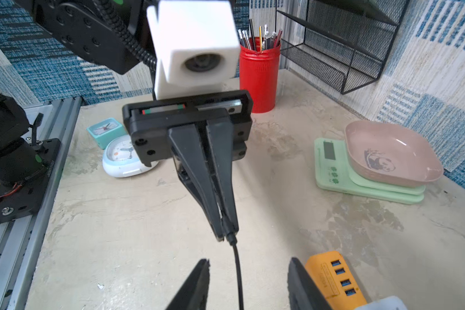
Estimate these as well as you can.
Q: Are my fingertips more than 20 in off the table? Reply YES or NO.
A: NO.
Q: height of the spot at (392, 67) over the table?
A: Approximately 4.8 in.
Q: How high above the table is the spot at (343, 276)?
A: Approximately 1.2 in.
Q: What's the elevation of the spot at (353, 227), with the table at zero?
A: Approximately 0.0 in.
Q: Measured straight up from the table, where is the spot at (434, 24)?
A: Approximately 8.3 in.
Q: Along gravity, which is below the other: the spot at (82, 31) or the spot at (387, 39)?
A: The spot at (387, 39).
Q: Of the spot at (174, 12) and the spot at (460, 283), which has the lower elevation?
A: The spot at (460, 283).
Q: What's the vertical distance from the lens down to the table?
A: Approximately 11.5 in.
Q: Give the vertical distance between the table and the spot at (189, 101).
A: Approximately 8.3 in.
